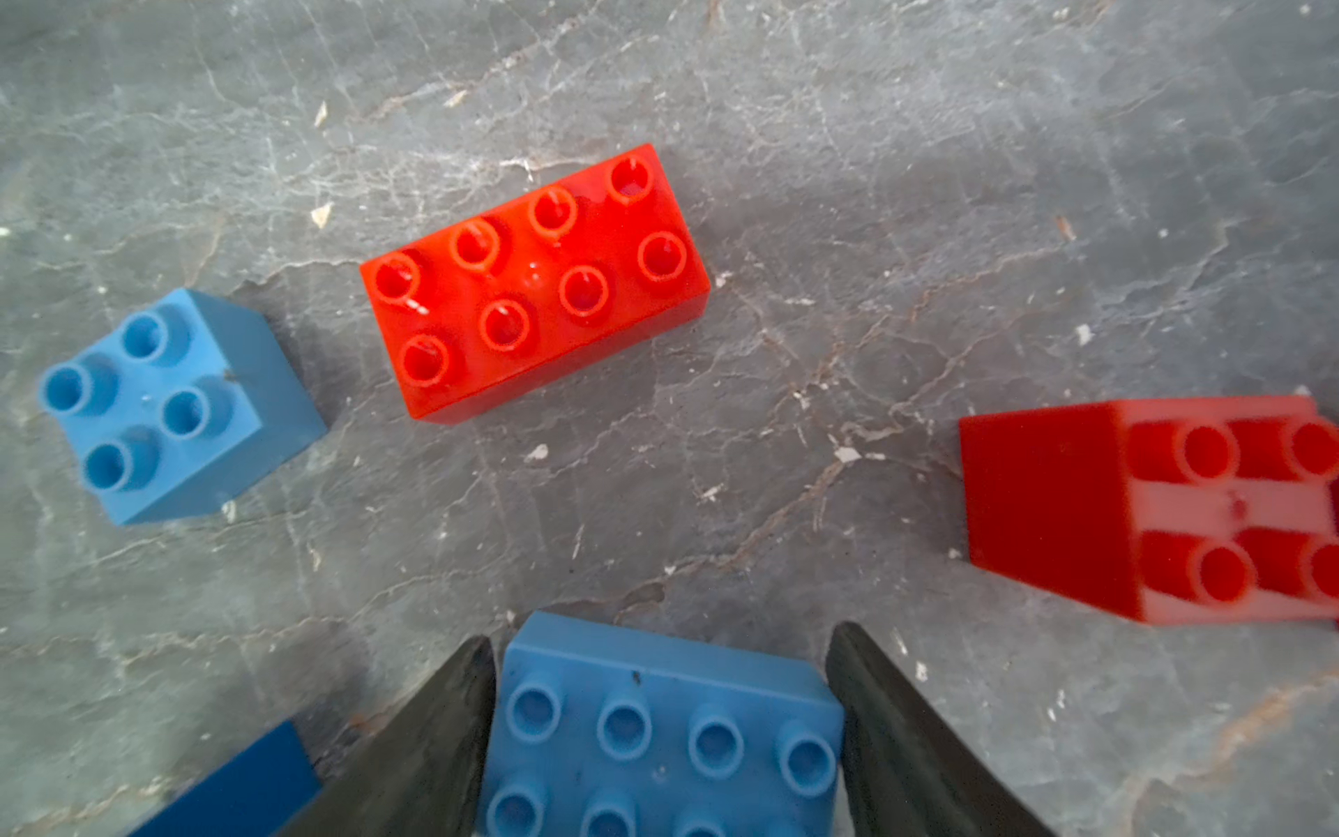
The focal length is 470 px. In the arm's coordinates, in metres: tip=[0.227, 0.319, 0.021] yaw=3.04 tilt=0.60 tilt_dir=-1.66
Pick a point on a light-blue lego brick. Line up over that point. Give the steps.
Light-blue lego brick: at (657, 736)
Spot straight below the gripper: (662, 673)
Offset right in the image ≈ 0.000 m
Offset up in the image ≈ -0.005 m
Image right, in the arm's axes = (cos(yaw), sin(yaw)) = (cos(3.04), sin(3.04)) = (-0.995, 0.101)
Image up, in the arm's axes = (-sin(yaw), cos(yaw)) = (-0.101, -0.995)
Move = offset right * image right + offset up * image up = 0.000 * (-0.995, 0.101) + (-0.005) * (-0.101, -0.995) = (0.001, 0.005) m
New position = tip + move = (0.227, 0.319) + (0.001, 0.005) = (0.228, 0.324) m
Distance to move = sqrt(0.001^2 + 0.005^2) = 0.005 m
Already lined up (within 0.02 m)? 0.005 < 0.02, so yes
